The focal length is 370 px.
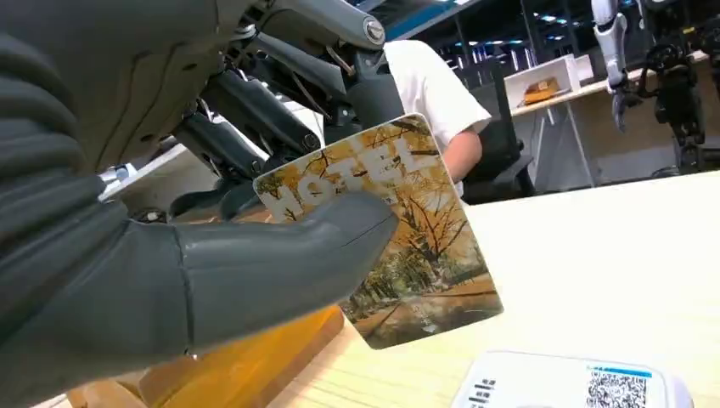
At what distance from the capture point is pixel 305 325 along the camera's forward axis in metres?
0.303

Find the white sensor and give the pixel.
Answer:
(570, 388)
